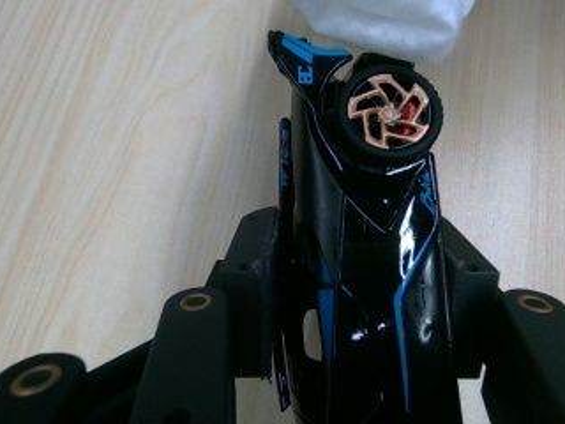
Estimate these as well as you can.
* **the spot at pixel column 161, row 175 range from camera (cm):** 15.1
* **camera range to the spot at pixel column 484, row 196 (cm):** 13.2
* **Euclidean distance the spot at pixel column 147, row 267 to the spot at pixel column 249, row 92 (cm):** 7.8
